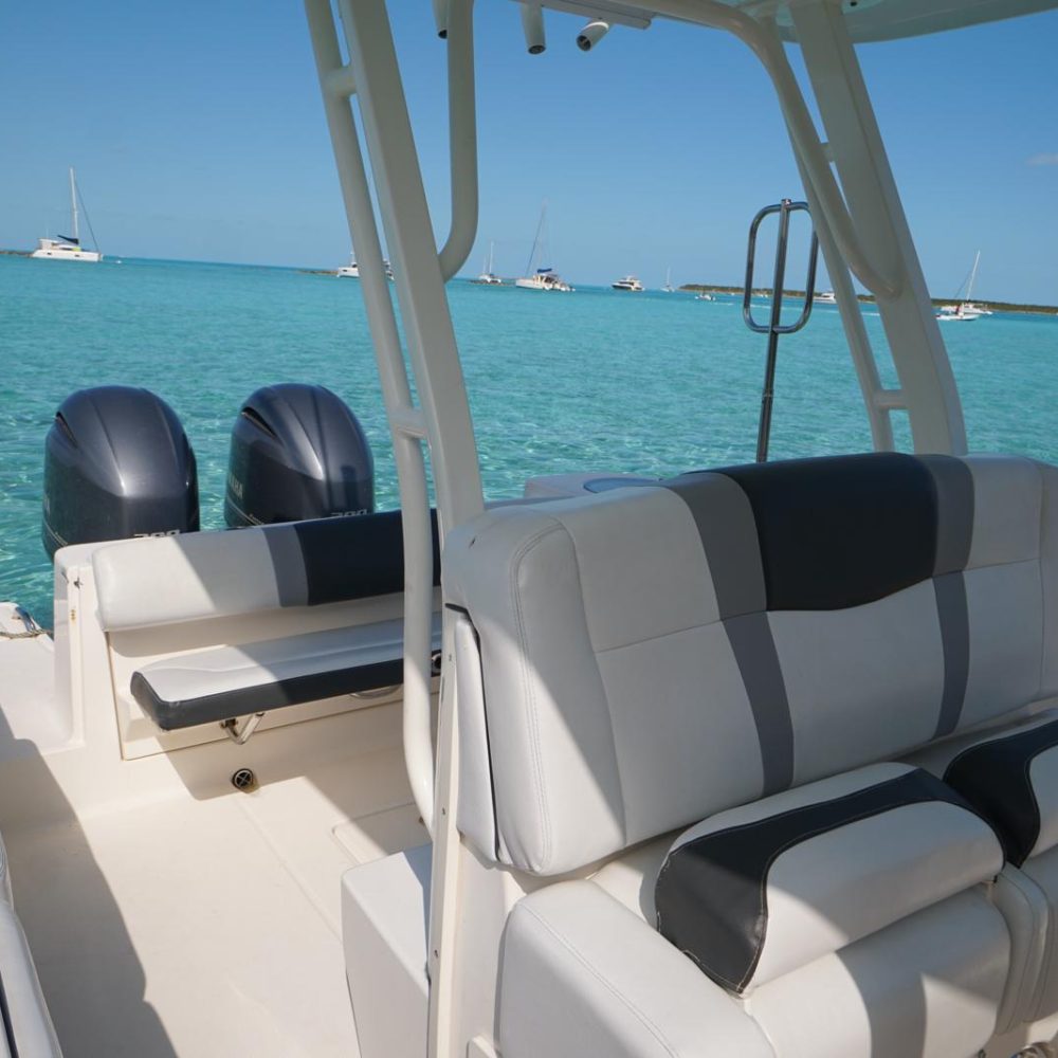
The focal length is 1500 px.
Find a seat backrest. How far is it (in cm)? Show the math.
Location: (251, 568)
Endpoints: (98, 587), (435, 546)
Size in the image = √((435 − 98)² + (587 − 546)²) = 339 px
Physical size ≈ 96.2 cm
Depth = focal length × physical size ÷ size in the image = 1500 × 96.2 ÷ 339 = 425.7 cm
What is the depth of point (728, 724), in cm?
320.8
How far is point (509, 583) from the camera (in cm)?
302.8
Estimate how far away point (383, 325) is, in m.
3.551
